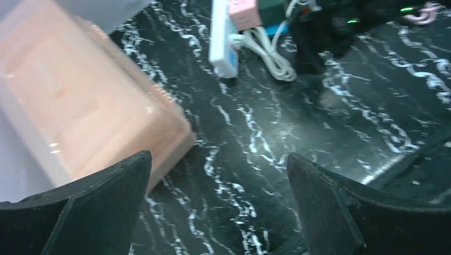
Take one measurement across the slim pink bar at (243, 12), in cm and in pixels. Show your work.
Physical size ≈ 6.1 cm
Edge pixels: (230, 16), (257, 10)
Size in pixels = sqrt((257 - 230)^2 + (16 - 10)^2) = 28 px
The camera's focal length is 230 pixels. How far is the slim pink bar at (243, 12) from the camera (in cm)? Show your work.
Depth = focal length * physical size / size in pixels = 230 * 6.1 / 28 = 50.1 cm
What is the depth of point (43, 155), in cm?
34.2
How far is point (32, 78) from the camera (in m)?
0.388
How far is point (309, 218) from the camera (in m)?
0.112
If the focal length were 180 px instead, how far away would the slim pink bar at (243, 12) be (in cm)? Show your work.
Depth = focal length * physical size / size in pixels = 180 * 6.1 / 28 = 39.2 cm
